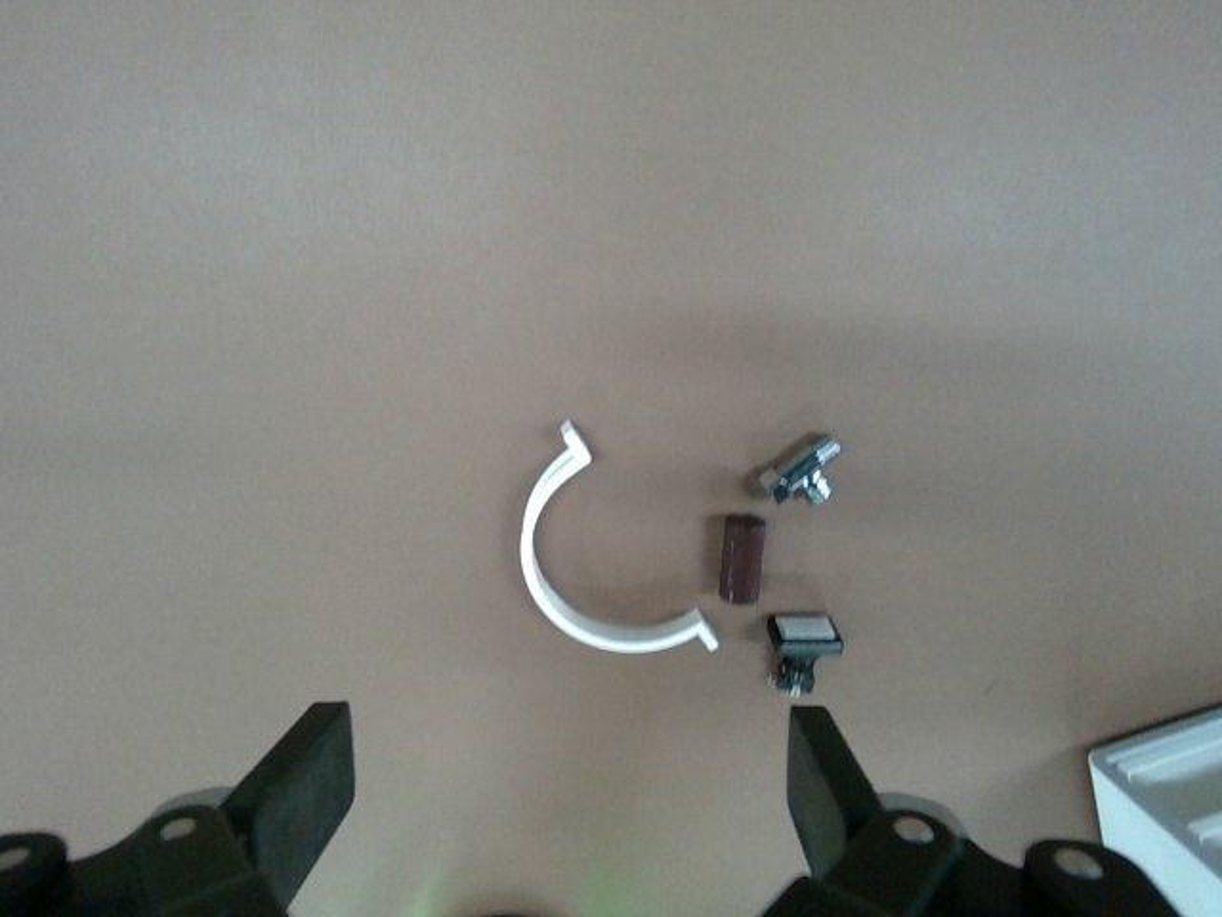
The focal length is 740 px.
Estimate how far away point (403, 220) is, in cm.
46.7
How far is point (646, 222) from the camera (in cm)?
47.8
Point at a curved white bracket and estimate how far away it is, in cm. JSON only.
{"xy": [600, 635], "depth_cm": 54.2}
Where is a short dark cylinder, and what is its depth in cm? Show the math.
Position in the image: (745, 530)
Endpoints: (738, 603), (745, 513)
Apparent size = √((745 - 738)² + (603 - 513)²) = 90 px
Real size ≈ 6.5 cm
Distance = focal length · real size / apparent size = 740 · 6.5 / 90 = 53.4 cm
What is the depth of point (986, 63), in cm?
46.4
